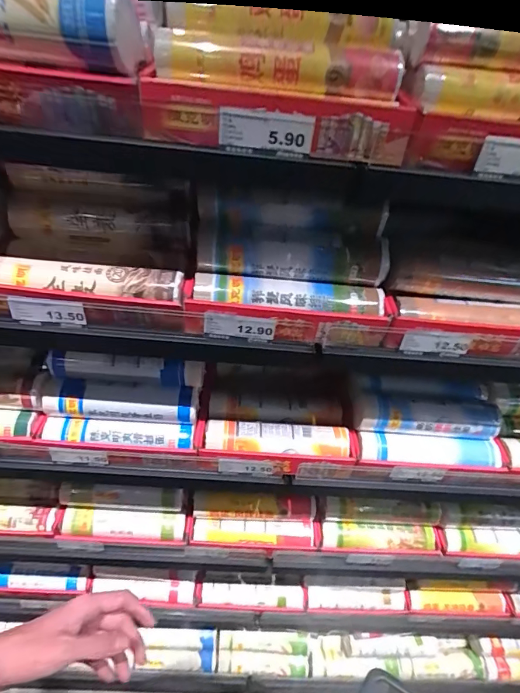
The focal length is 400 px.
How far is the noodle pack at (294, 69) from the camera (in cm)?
36.8
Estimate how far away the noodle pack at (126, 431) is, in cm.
65.4
